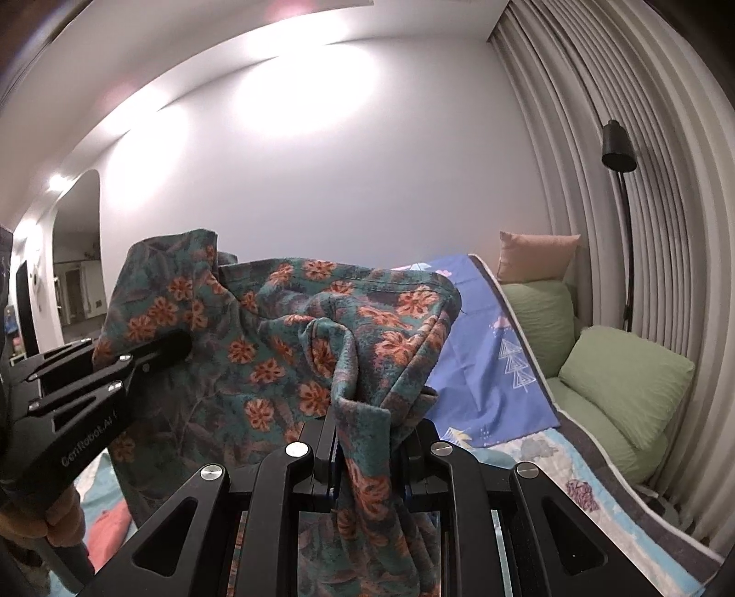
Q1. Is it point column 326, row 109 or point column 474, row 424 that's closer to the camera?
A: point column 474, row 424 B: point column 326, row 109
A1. A

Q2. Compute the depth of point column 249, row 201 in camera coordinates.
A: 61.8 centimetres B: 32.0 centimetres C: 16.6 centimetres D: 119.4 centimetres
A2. D

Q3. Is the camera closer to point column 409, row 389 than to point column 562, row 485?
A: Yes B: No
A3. A

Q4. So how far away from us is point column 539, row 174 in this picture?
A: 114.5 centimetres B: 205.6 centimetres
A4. A

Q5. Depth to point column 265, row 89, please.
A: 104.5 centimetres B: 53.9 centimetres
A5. A

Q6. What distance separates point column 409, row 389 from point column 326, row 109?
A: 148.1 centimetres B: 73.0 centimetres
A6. A

